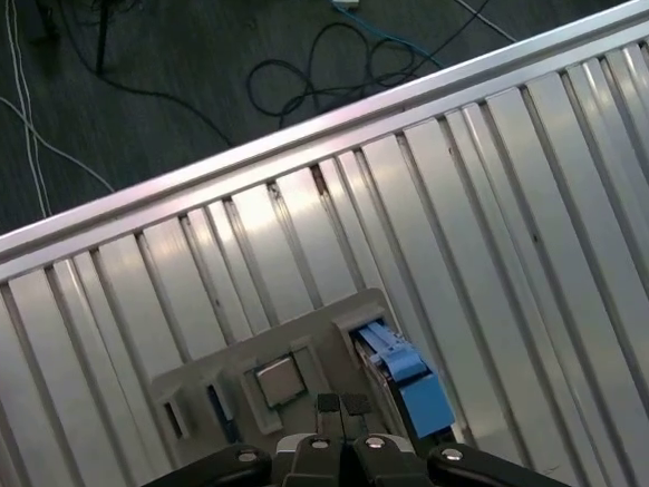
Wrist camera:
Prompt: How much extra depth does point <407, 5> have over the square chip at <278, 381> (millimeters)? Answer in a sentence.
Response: Depth difference is 912 mm.

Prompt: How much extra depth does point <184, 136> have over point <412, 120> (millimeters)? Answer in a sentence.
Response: Depth difference is 811 mm.

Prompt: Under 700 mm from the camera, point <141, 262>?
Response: yes

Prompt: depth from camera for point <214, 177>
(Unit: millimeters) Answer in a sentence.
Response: I'd say 385 mm.

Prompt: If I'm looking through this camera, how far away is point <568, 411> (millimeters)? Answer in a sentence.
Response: Its depth is about 389 mm.

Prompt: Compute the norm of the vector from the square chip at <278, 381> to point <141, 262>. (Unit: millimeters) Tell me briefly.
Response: About 152 mm.

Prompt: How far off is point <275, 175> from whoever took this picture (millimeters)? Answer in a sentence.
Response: The camera is 380 mm from point <275, 175>.

